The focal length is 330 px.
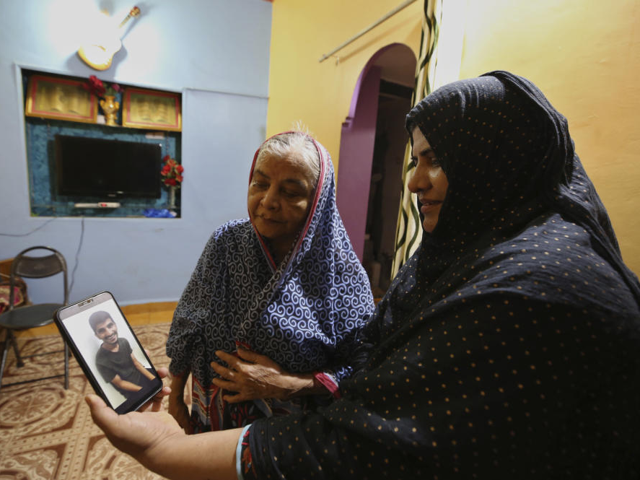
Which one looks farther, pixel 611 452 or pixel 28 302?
pixel 28 302

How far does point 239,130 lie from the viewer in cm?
365

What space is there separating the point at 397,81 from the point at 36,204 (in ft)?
14.3

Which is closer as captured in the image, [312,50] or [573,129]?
[573,129]

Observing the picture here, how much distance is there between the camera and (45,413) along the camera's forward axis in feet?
6.27

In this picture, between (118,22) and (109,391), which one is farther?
(118,22)

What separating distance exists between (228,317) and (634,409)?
0.84m

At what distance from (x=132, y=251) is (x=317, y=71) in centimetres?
263

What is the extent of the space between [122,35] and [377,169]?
3557mm

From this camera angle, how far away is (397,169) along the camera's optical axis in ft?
16.6

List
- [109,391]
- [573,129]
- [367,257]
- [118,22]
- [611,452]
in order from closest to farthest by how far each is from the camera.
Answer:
[611,452]
[109,391]
[573,129]
[118,22]
[367,257]

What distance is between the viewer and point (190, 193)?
360cm

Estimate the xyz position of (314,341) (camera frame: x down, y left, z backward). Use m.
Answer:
(0.26, 0.01, -0.85)

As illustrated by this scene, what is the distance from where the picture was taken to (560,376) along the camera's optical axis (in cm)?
44

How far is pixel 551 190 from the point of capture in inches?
22.1

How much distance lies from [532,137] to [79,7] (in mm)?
3915

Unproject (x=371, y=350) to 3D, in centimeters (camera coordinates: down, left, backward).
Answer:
(30, -14, -89)

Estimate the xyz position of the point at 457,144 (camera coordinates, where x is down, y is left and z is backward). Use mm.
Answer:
(-188, -272, -641)

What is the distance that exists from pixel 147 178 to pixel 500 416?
3742 millimetres

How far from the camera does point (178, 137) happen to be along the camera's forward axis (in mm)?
3556

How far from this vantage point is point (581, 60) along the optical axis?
3.78ft

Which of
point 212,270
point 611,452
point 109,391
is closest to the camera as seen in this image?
point 611,452

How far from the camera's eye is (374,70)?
357 centimetres
